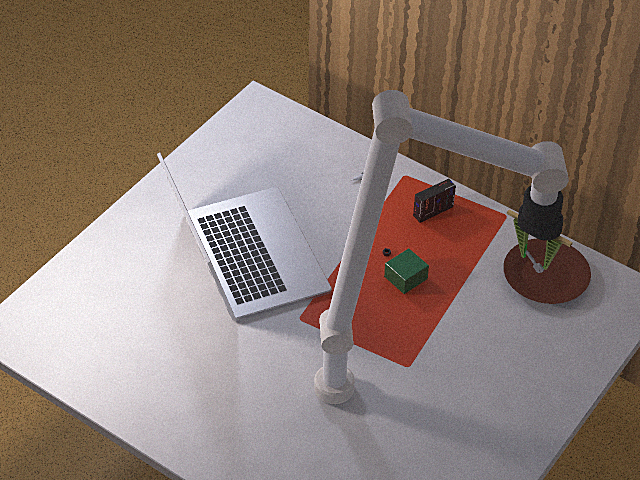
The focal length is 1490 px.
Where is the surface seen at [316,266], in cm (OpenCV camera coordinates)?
(-0.7, 5.7, 317.9)

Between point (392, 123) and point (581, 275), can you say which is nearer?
point (392, 123)

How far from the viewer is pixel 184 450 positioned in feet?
9.422

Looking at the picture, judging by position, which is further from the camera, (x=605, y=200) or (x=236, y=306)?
(x=605, y=200)

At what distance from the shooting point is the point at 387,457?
9.409 ft

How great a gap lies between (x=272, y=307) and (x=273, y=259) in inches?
5.23

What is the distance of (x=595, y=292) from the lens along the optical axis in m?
3.158

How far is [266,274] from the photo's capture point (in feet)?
10.374

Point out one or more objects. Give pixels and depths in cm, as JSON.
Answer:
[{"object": "box", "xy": [434, 200], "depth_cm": 325.9}, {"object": "plate", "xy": [554, 280], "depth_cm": 317.3}]

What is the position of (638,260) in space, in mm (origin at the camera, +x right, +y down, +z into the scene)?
(759, 49, 3546)

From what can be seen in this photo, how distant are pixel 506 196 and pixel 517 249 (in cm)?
49.2

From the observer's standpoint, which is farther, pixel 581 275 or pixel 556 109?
pixel 556 109

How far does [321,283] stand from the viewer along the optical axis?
314.7cm

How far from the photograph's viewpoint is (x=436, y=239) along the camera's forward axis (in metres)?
3.254

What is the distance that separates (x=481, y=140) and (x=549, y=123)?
3.335 ft

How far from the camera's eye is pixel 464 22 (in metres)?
3.407

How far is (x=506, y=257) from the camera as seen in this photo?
3.196m

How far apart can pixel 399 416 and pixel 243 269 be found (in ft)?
1.605
